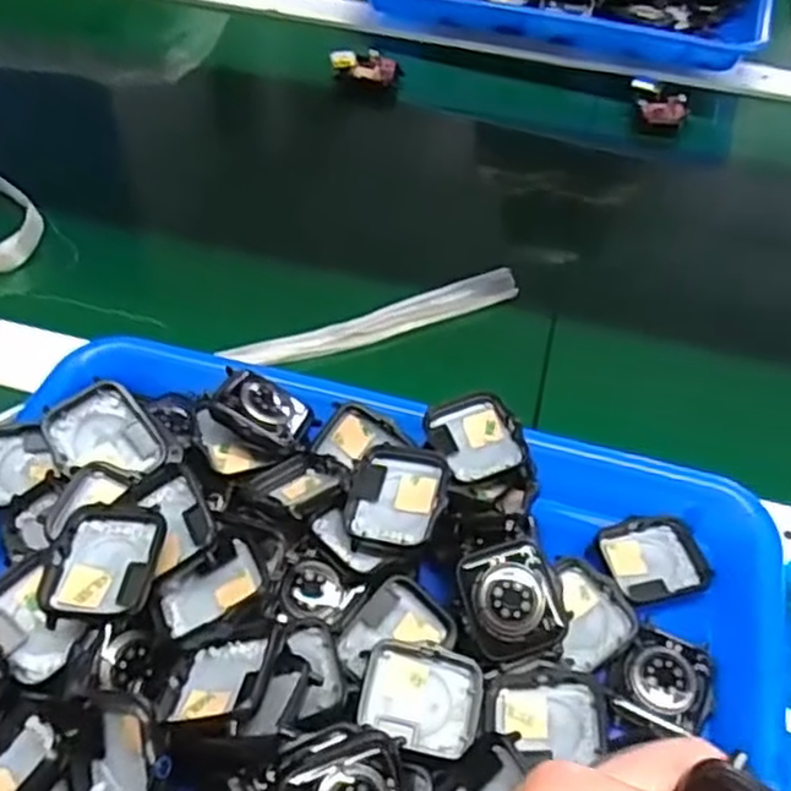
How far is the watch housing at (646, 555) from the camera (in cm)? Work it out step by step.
Opposite edges: (633, 516), (674, 597)
Real size ≈ 3.9 cm
Size in the image = sqrt((674 - 633)^2 + (597 - 516)^2) = 91 px
Focal length ≈ 820 px
Distance from the camera = focal length * real size / size in the image = 820 * 3.9 / 91 = 35.1 cm
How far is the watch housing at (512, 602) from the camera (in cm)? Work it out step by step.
Opposite edges: (493, 546), (527, 657)
Real size ≈ 4.5 cm
Size in the image = sqrt((527 - 493)^2 + (657 - 546)^2) = 116 px
Distance from the camera = focal length * real size / size in the image = 820 * 4.5 / 116 = 31.8 cm
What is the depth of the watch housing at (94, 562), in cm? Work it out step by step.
Opposite edges: (45, 562), (157, 562)
Real size ≈ 4.0 cm
Size in the image = 157 - 45 = 112 px
Distance from the camera = focal length * real size / size in the image = 820 * 4.0 / 112 = 29.3 cm
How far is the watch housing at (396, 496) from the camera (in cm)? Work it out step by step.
Opposite edges: (346, 498), (446, 498)
Real size ≈ 4.1 cm
Size in the image = 446 - 346 = 100 px
Distance from the camera = focal length * real size / size in the image = 820 * 4.1 / 100 = 33.6 cm
